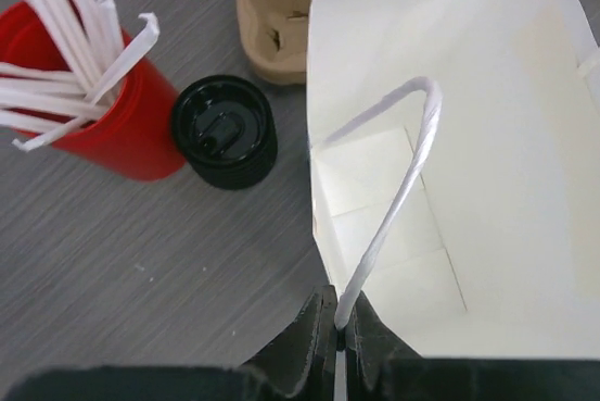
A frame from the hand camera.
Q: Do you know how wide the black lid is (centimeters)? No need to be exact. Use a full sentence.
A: The black lid has a width of 9 cm.
